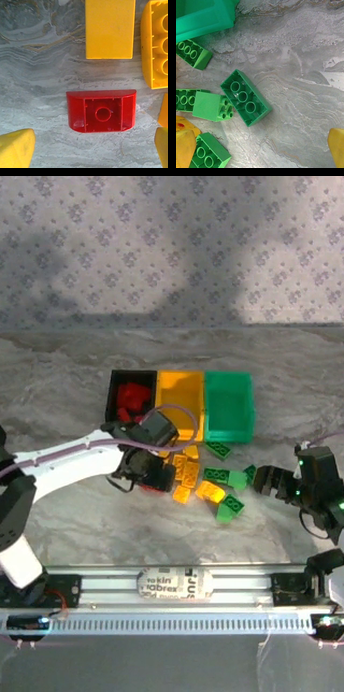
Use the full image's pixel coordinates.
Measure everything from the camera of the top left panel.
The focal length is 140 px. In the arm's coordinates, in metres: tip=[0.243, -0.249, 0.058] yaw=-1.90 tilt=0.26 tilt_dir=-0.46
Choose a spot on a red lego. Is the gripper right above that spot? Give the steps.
Red lego: pixel (101, 111)
Going straight down, the gripper lands at: (93, 120)
Error right in the image ≈ 0.007 m
Error up in the image ≈ 0.008 m
Image right, in the arm's axes = (cos(yaw), sin(yaw)) = (cos(-1.90), sin(-1.90)) = (-0.323, -0.946)
Image up, in the arm's axes = (-sin(yaw), cos(yaw)) = (0.946, -0.323)
Move = error right × image right + error up × image up = 0.007 × (-0.323, -0.946) + 0.008 × (0.946, -0.323) = (0.005, -0.009) m
Goal = tip + move = (0.243, -0.249) + (0.005, -0.009) = (0.248, -0.258) m
Length of the move = √(0.005² + (-0.009)²) = 0.010 m
Lined up (within 0.02 m)? 0.010 < 0.02, so yes
